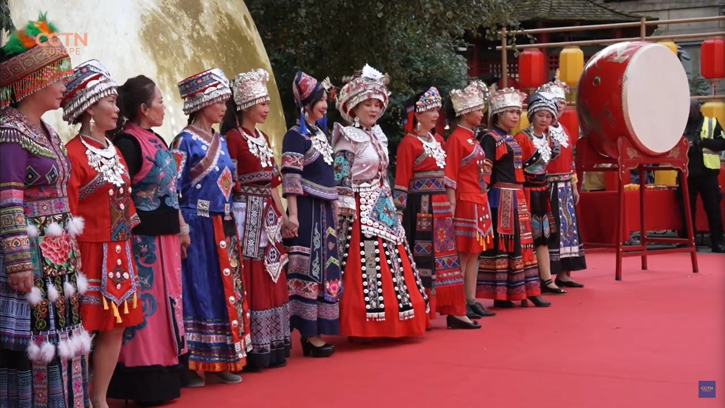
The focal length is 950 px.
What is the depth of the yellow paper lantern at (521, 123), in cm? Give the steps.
Endpoints: (526, 111), (513, 134)
Actual size: about 32.4 cm
Apparent size = sqrt((526 - 513)^2 + (134 - 111)^2) = 26 px
Depth = focal length * actual size / apparent size = 950 * 32.4 / 26 = 1183.8 cm
